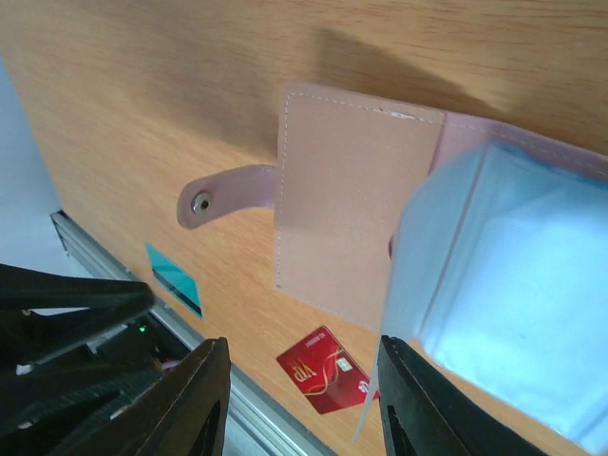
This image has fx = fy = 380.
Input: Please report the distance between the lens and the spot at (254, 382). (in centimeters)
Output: 36.5 cm.
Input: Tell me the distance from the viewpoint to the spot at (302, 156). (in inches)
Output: 5.8 in.
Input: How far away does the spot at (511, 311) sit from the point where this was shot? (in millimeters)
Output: 123 mm.
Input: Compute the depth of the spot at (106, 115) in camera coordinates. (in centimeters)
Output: 30.6 cm.
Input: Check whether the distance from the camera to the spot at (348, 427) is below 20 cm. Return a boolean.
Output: False
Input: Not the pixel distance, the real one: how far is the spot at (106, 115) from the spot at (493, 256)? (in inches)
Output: 12.1 in.
